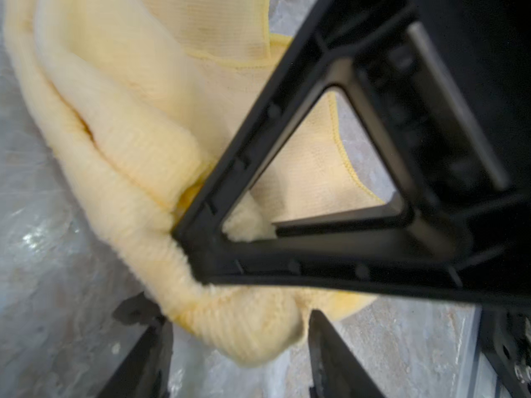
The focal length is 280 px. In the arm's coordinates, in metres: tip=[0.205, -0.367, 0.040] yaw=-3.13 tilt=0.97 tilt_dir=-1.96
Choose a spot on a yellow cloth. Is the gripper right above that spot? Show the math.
Yellow cloth: pixel (145, 50)
Going straight down, the gripper lands at: (243, 317)
Error right in the image ≈ -0.045 m
Error up in the image ≈ 0.078 m
Image right, in the arm's axes = (cos(yaw), sin(yaw)) = (cos(-3.13), sin(-3.13)) = (-1.000, -0.012)
Image up, in the arm's axes = (-sin(yaw), cos(yaw)) = (0.012, -1.000)
Move = error right × image right + error up × image up = -0.045 × (-1.000, -0.012) + 0.078 × (0.012, -1.000) = (0.046, -0.077) m
New position = tip + move = (0.205, -0.367) + (0.046, -0.077) = (0.251, -0.444) m
Distance to move = √(0.046² + (-0.077)²) = 0.090 m
Lined up (within 0.02 m)? 0.090 ≥ 0.02, so no
